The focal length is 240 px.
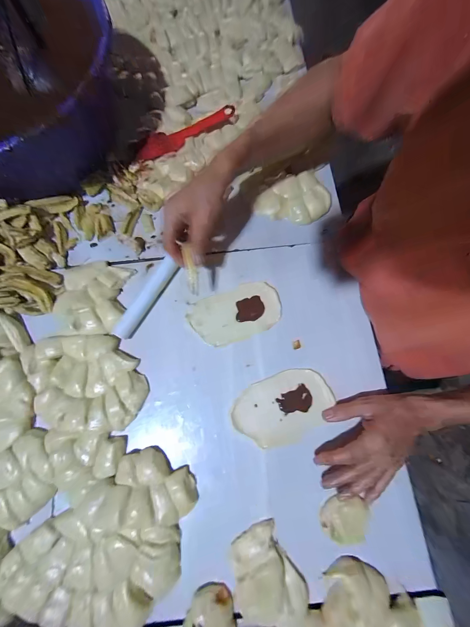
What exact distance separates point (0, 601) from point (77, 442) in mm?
196

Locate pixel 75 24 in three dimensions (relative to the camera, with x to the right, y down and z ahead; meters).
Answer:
(-0.310, -0.565, 0.468)

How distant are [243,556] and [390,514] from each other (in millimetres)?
287

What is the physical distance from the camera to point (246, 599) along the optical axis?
11.63 inches

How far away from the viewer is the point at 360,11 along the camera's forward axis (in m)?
0.48

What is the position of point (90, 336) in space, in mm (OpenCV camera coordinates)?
(-225, 35, 373)

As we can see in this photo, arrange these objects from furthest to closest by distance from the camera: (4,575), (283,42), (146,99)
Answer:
1. (283,42)
2. (146,99)
3. (4,575)

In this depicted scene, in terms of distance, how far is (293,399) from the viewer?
1.185ft

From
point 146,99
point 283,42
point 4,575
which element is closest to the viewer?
point 4,575

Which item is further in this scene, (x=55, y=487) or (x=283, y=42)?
(x=283, y=42)

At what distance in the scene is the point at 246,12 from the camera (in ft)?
1.85

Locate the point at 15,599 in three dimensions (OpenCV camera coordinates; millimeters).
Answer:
(-275, 357, 300)

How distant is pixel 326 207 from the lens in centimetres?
42.7

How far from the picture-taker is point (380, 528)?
15.90 inches

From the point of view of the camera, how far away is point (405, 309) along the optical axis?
0.997 ft

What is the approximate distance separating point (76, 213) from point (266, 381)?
0.44m

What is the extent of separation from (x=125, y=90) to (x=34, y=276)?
40.3 centimetres

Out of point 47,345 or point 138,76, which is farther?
point 138,76

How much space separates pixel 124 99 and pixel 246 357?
0.55 meters

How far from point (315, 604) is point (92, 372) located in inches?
16.67

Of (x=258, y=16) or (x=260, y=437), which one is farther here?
(x=258, y=16)

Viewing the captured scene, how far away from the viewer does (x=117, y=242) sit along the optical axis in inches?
16.74

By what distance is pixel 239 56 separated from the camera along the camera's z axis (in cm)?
52.5
